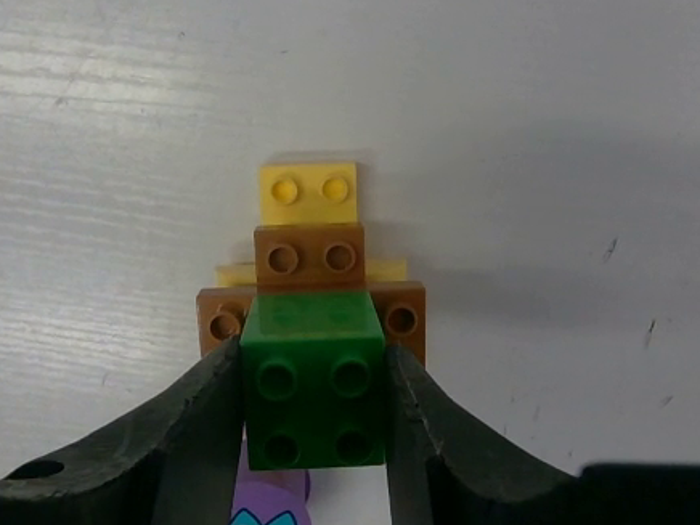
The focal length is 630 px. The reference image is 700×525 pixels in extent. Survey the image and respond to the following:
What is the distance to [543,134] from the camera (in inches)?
8.63

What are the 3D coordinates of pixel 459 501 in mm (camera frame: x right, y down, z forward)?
(11, 23, 60)

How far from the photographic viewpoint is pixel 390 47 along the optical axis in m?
0.210

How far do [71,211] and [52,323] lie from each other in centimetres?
4.1

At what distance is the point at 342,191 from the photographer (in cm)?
20.7

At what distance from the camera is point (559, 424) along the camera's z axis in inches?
9.49

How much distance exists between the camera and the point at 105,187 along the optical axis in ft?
0.693

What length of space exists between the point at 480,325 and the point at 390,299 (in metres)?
0.064

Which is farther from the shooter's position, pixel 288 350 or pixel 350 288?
pixel 350 288

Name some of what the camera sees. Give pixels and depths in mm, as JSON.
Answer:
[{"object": "green square brick", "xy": [312, 394], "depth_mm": 140}]

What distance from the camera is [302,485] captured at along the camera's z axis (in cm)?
22.1

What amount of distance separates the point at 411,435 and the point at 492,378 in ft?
0.497

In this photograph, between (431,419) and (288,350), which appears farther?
(288,350)

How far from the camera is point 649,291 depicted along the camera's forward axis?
233 mm

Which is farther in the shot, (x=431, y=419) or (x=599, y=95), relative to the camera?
(x=599, y=95)

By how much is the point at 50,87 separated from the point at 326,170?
94 mm

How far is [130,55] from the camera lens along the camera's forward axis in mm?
204

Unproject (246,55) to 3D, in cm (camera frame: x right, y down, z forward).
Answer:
(-3.4, -6.8, 20.7)
